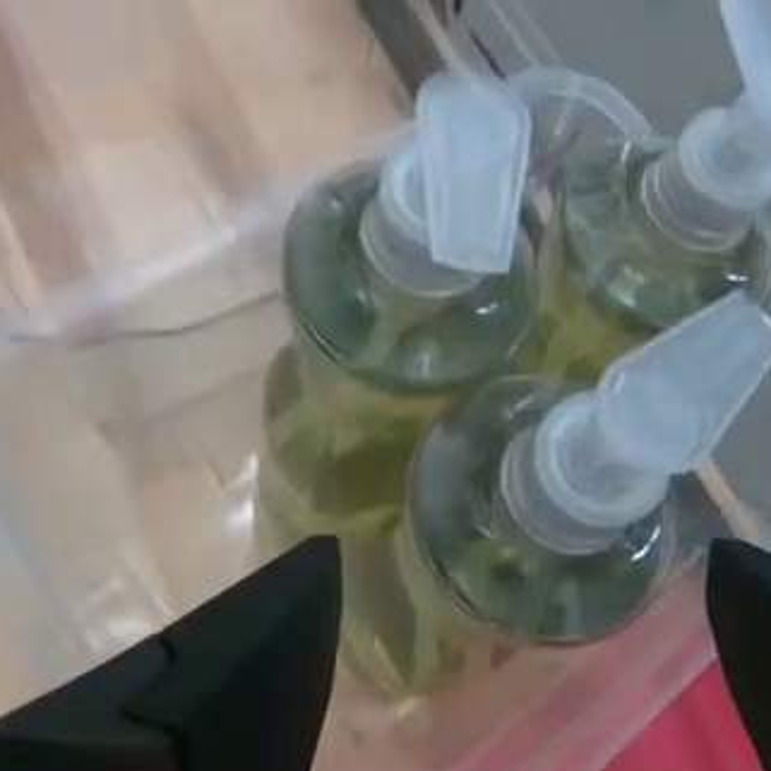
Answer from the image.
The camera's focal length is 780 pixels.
<question>left or right for the bottle near <661, 238></question>
<answer>right</answer>
